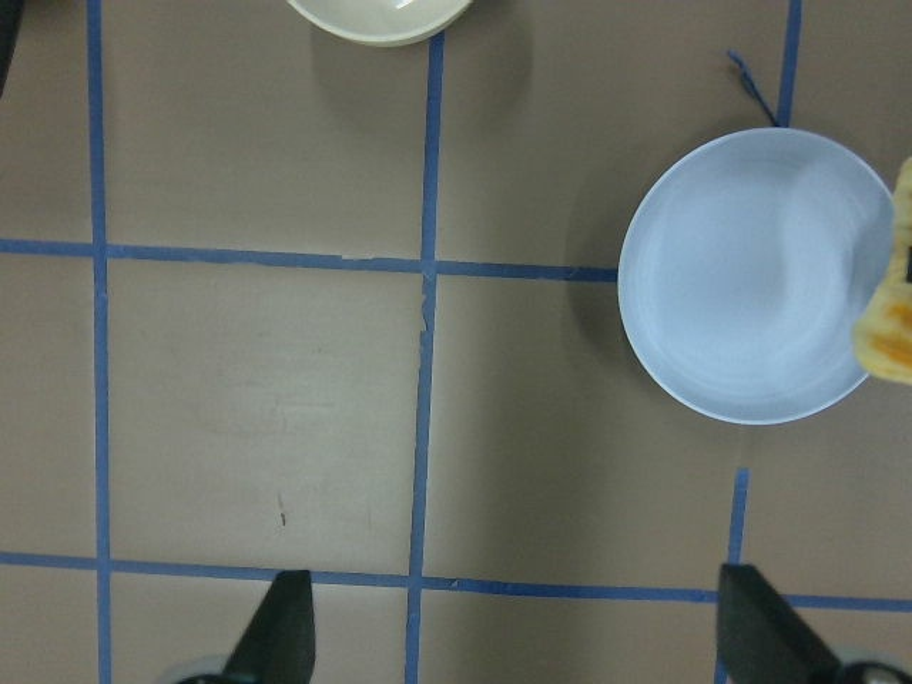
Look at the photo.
**Question:** Give the end-effector-frame move to the bread @ <881, 335>, all three parts. Give it in cm. Answer in a sentence.
**Answer:** Go 21.2 centimetres right, 4.0 centimetres up and 20.0 centimetres forward.

**Question:** Give the end-effector-frame move to the plate @ <755, 255>, all three parts. Give it in cm. Answer in a sentence.
**Answer:** Go 19.8 centimetres right, 8.5 centimetres up and 33.0 centimetres forward.

